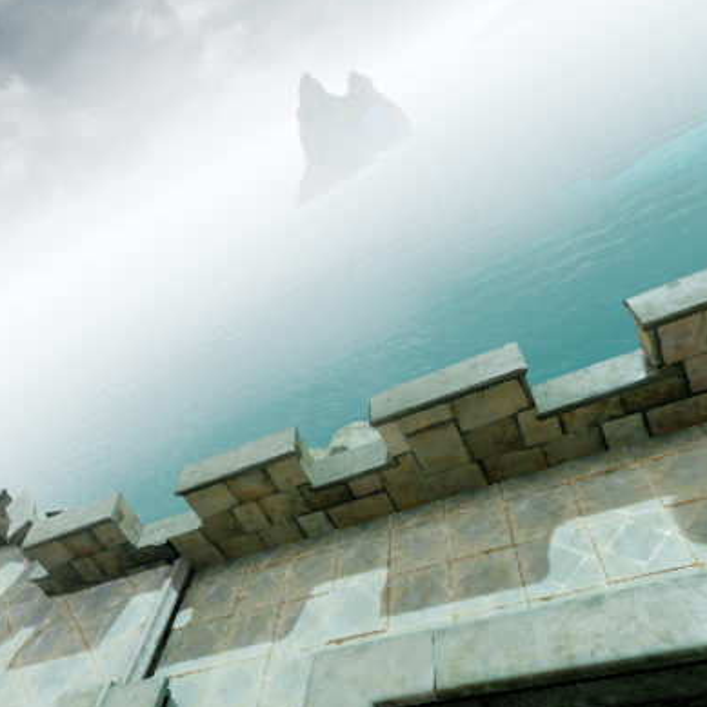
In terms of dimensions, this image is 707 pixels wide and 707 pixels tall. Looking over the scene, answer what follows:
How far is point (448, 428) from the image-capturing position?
8.94m

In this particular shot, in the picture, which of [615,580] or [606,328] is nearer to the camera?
[615,580]

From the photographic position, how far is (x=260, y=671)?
7.66 meters

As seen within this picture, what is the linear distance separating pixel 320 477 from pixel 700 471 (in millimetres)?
5288

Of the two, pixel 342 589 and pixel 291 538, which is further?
pixel 291 538

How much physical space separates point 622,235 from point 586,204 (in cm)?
1274

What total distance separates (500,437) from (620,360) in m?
1.94

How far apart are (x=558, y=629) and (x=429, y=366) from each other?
58436 millimetres

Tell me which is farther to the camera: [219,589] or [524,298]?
[524,298]

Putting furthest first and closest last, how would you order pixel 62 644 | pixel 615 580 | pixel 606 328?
pixel 606 328 > pixel 62 644 > pixel 615 580

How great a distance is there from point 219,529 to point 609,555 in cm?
631

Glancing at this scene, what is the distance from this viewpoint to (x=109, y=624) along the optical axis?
960cm

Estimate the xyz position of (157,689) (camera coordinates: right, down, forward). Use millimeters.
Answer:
(-2754, 4732, 7358)

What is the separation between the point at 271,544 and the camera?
10.2 meters

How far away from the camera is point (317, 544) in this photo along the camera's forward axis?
32.0ft

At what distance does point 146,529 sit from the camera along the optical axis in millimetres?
10824

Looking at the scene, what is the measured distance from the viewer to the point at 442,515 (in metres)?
9.12

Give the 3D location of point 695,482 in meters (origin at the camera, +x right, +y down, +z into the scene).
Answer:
(4.23, 1.69, 7.72)

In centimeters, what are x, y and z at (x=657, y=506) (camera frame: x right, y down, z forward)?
(377, 199, 765)

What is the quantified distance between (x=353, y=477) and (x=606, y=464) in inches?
144

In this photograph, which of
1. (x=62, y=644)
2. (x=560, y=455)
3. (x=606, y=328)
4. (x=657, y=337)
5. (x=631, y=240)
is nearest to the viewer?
(x=657, y=337)

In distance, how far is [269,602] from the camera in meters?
8.91

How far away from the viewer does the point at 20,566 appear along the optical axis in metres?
13.4
